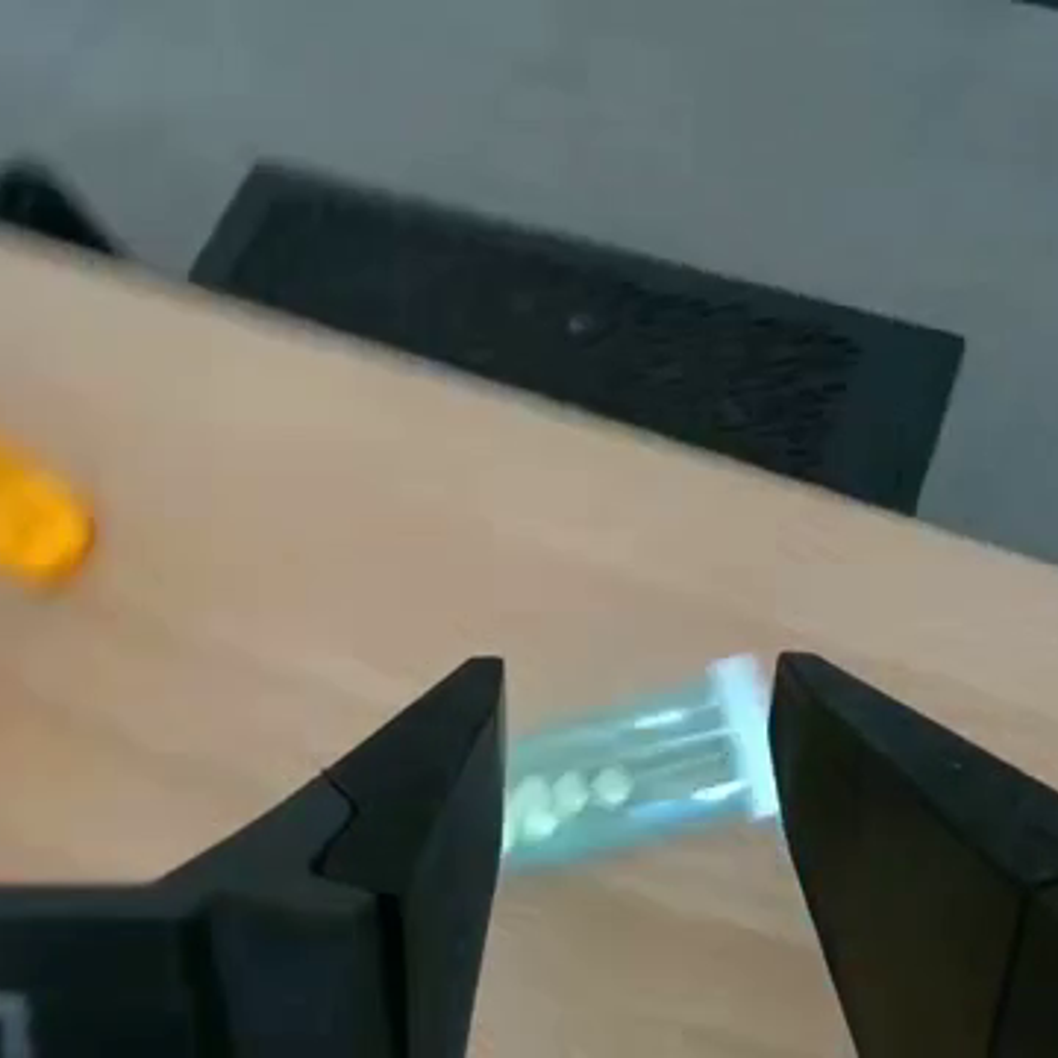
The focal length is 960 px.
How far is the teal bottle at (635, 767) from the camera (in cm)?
16.7
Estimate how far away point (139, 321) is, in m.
0.228
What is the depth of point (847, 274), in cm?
131.7
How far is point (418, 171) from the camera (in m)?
1.494
